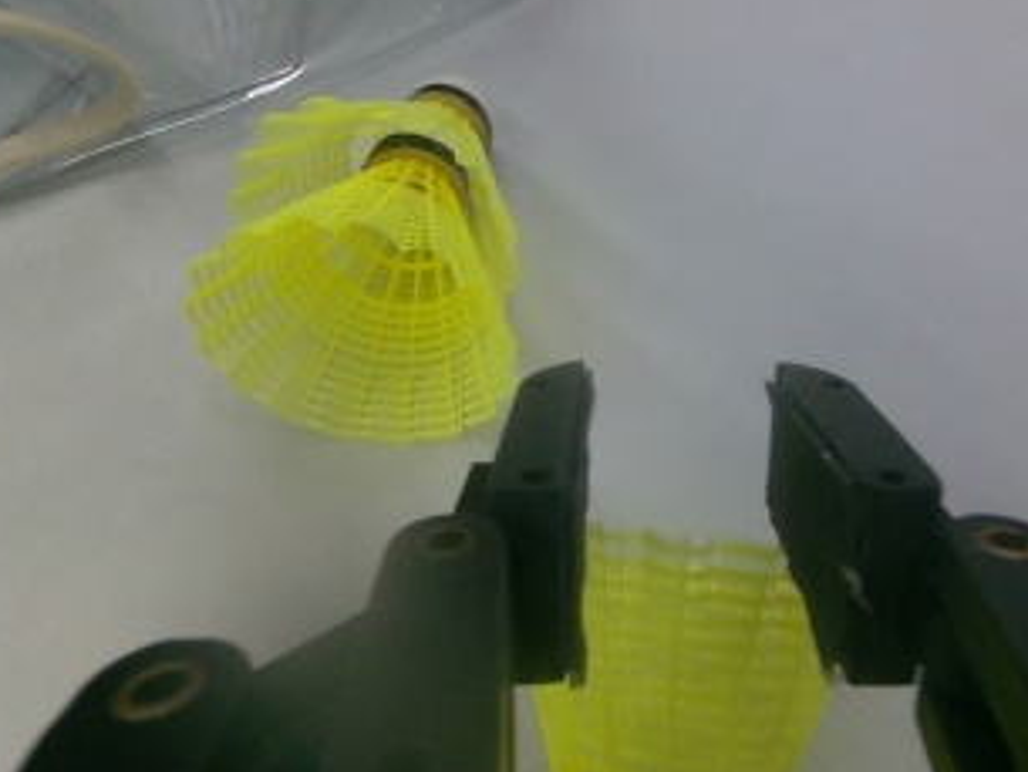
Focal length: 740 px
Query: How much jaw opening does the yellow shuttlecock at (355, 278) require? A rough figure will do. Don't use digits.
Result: six centimetres
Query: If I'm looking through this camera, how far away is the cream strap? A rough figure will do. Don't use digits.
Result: twenty-one centimetres
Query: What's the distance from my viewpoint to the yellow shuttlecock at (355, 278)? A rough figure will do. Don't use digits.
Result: eighteen centimetres
